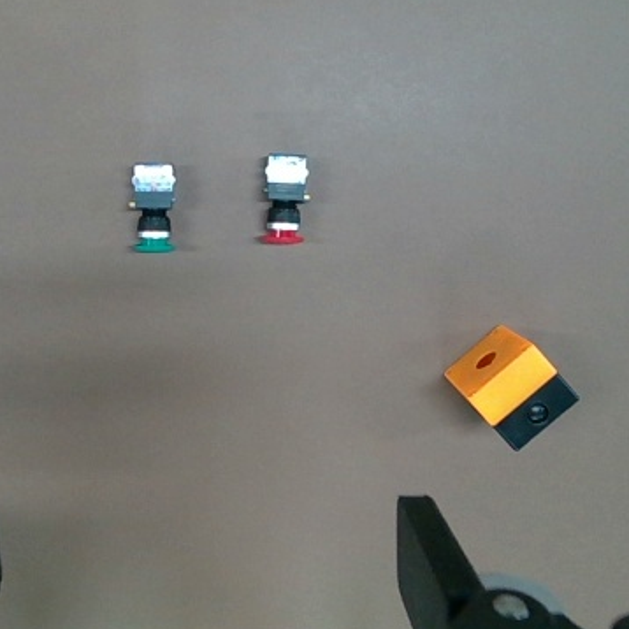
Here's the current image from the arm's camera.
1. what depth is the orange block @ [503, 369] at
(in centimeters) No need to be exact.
56 cm
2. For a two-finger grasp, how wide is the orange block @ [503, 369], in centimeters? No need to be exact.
7 cm
